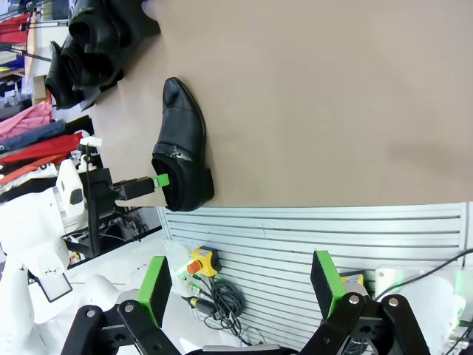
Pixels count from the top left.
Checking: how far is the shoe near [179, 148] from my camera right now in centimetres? 49.8 centimetres
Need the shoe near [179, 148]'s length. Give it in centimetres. 27.0 centimetres
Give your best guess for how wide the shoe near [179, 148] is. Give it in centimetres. 10.0 centimetres
